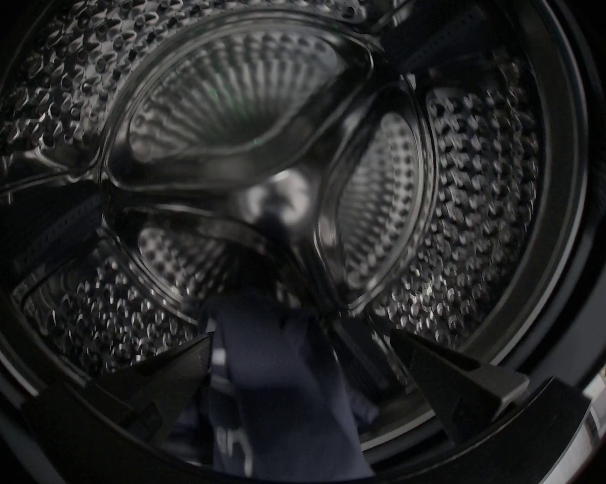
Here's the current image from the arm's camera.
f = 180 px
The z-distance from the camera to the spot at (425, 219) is 27.3 cm.
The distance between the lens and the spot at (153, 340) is 17.8 cm.
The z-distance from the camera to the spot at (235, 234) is 22.1 cm.
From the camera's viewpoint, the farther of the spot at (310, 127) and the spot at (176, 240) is the spot at (176, 240).
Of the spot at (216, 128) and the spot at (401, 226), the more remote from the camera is the spot at (401, 226).
